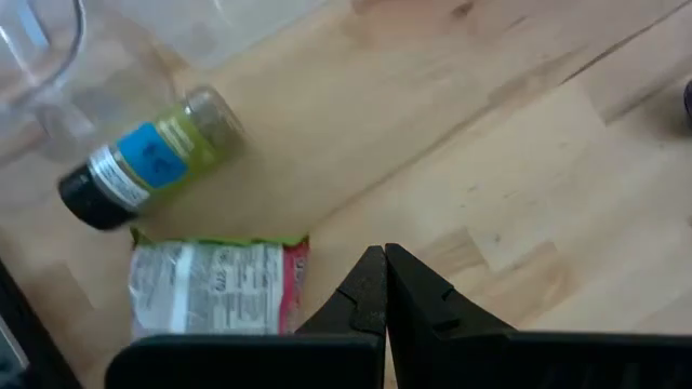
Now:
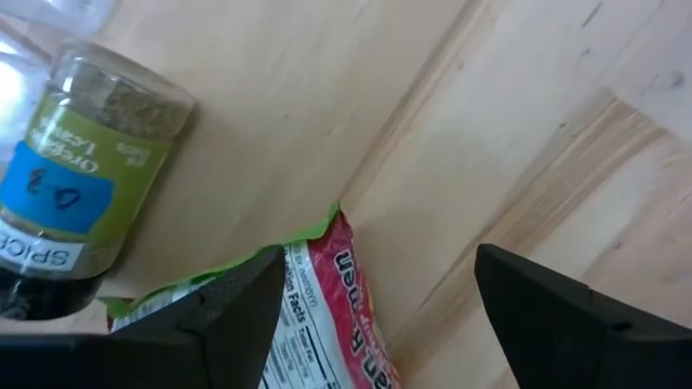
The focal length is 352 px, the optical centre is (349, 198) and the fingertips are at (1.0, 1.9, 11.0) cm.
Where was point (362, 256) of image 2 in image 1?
[309, 265]
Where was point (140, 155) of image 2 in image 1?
[210, 158]
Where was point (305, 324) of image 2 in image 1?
[266, 290]
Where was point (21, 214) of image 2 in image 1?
[130, 165]
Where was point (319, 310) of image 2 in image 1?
[277, 285]
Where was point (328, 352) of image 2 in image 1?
[272, 309]
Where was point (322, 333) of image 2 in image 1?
[275, 298]
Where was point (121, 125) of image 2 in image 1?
[210, 138]
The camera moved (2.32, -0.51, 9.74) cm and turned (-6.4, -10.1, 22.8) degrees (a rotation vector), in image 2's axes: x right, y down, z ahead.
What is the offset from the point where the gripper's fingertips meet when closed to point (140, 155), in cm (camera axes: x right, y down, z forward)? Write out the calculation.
Same point in image 1: (210, 158)
Lens distortion: small
Corrected for the turn = (210, 158) rotated by (6.4, 10.1, -22.8) degrees = (263, 165)
Parallax in x = 263 − 140 = 123 px
Pixels from centre = 263 − 349 = -86 px
Depth = (focal length × move right − pixels from centre × move ahead) / parallax = (352 × 2.32 − (-86) × 9.74) / 123 = (816.64 − (-837.64)) / 123 = 1654.28 / 123 = 13.4 cm
Right of the camera = (x − centre x) × depth / focal length = (140 − 349) × 13.4 / 352 = -8.0 cm
Down from the camera = (y − centre y) × depth / focal length = (155 − 198) × 13.4 / 352 = -1.6 cm
Offset = (right, down, depth) − fingertips = (-8.0, -1.6, 13.4) − (1.0, 1.9, 11.0) = (-9.0, -3.5, 2.4) cm
Would the fingertips close on that exact spot? no
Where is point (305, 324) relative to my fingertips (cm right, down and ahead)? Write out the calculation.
Same point in image 1: (266, 290)
Lens distortion: small
Corrected for the turn = (266, 290) rotated by (6.4, 10.1, -22.8) degrees = (362, 261)
Parallax in y = 261 − 324 = -63 px
Pixels from centre = 261 − 198 = 63 px
Depth = (focal length × move down − pixels from centre × move ahead) / parallax = (352 × (-0.51) − 63 × 9.74) / (-63) = (-179.52 − 613.62) / (-63) = -793.14 / (-63) = 12.6 cm
Right of the camera = (x − centre x) × depth / focal length = (305 − 349) × 12.6 / 352 = -1.6 cm
Down from the camera = (y − centre y) × depth / focal length = (324 − 198) × 12.6 / 352 = 4.5 cm
Offset = (right, down, depth) − fingertips = (-1.6, 4.5, 12.6) − (1.0, 1.9, 11.0) = (-2.6, 2.6, 1.6) cm
Would the fingertips close on that exact spot? no
